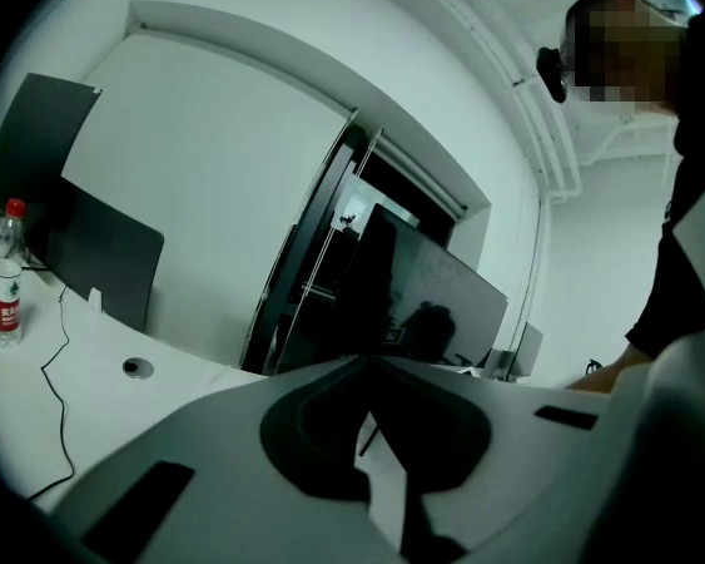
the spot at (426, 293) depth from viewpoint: 38 centimetres
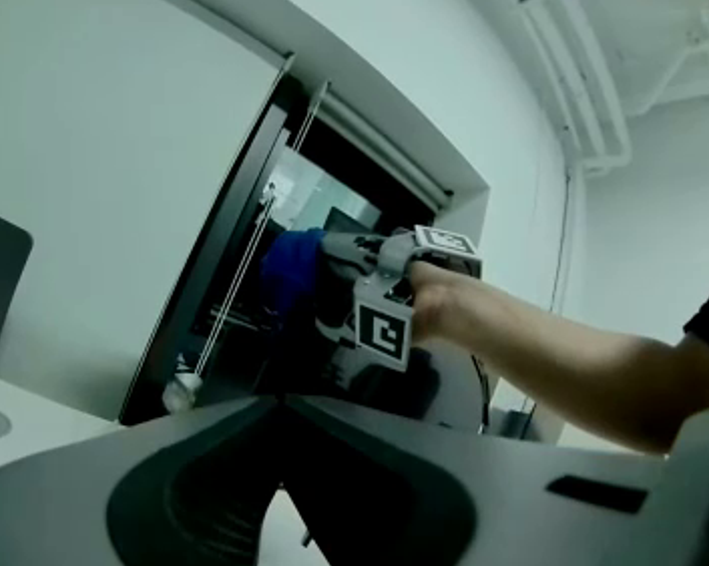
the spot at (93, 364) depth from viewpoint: 50 centimetres
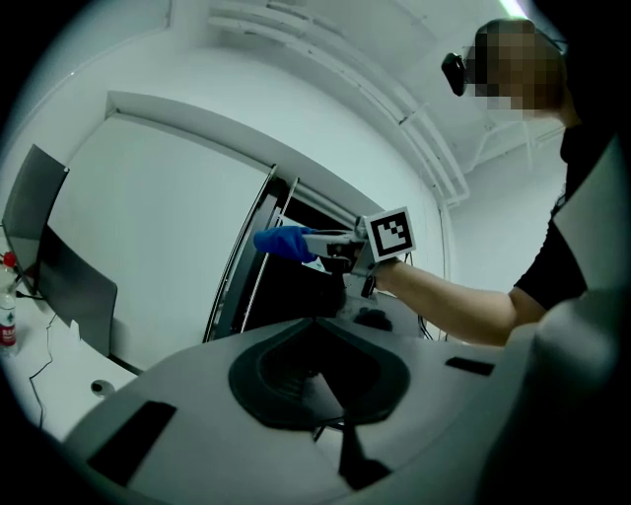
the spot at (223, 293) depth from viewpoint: 54 centimetres
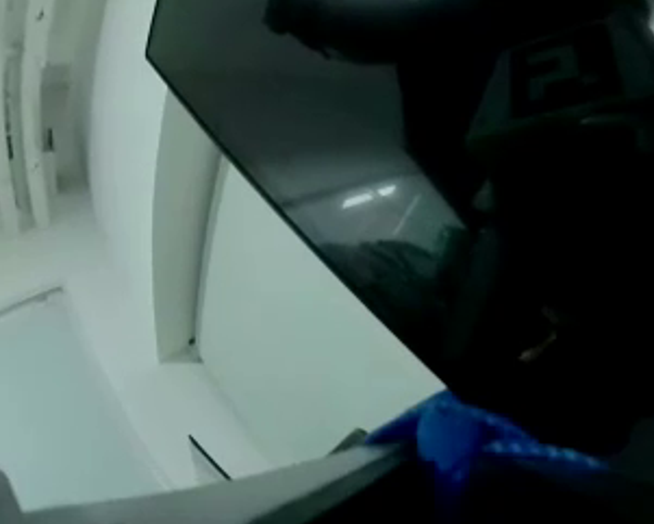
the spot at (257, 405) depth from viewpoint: 119 centimetres
